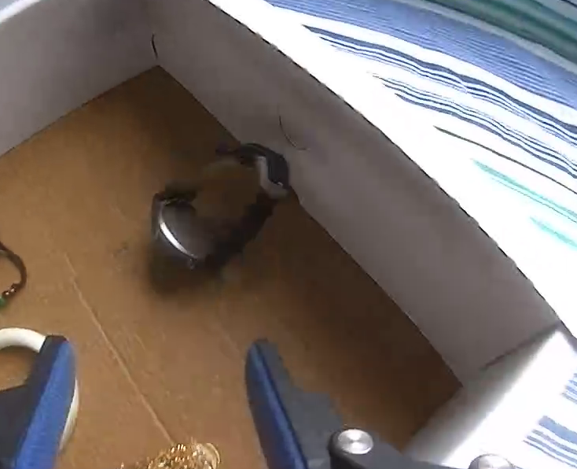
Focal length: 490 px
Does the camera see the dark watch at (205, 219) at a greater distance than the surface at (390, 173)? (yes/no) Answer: Yes
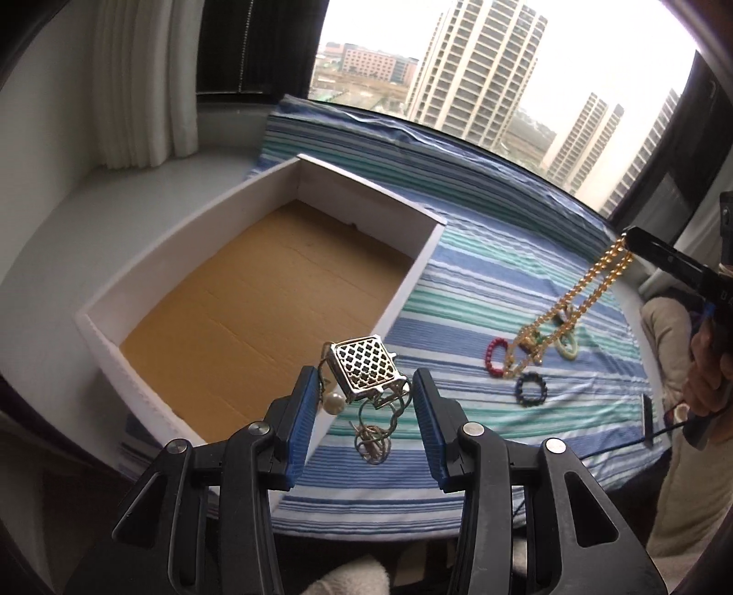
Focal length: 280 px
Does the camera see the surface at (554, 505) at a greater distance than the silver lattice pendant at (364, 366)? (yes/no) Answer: No
